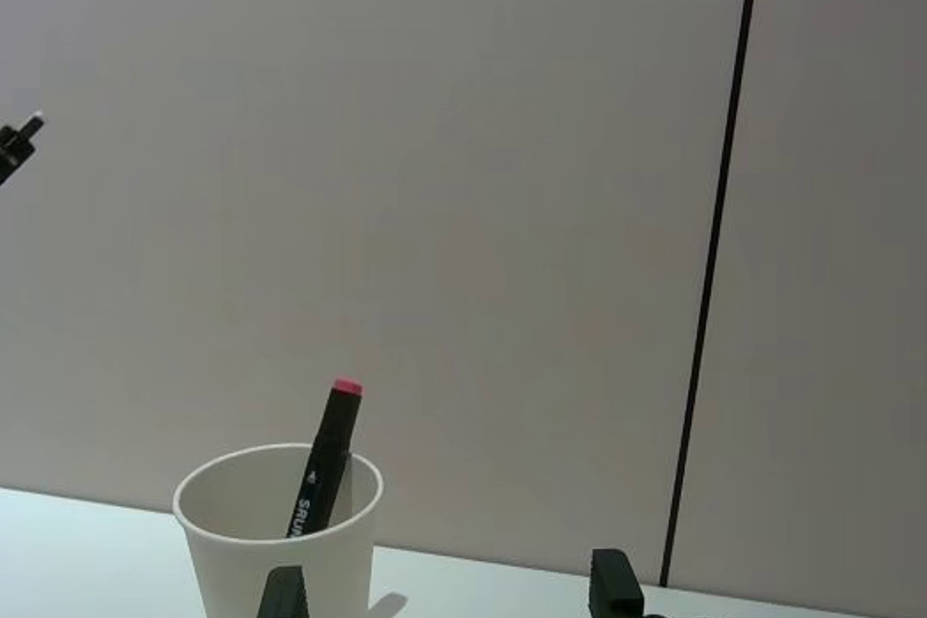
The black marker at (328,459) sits 32.7 cm from the camera.
